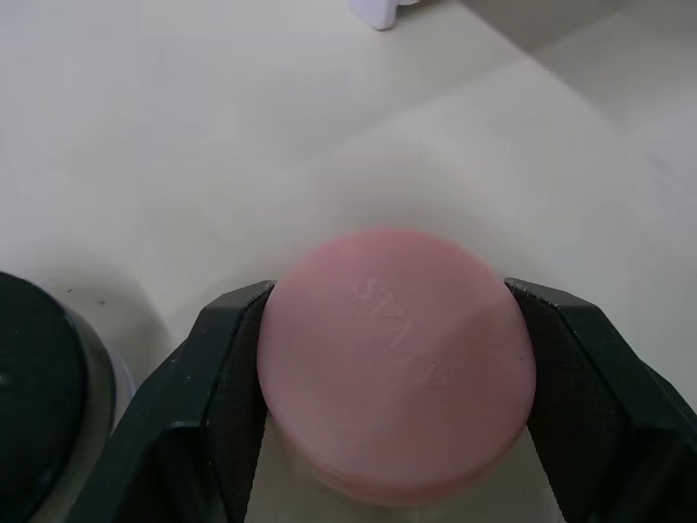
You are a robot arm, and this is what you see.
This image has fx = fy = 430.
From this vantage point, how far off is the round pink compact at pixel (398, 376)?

73 mm

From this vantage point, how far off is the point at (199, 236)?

120 mm

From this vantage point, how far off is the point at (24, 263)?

112 mm

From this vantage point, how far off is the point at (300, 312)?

79 mm

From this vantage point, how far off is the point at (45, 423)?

69 mm

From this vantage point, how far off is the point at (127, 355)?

101 mm

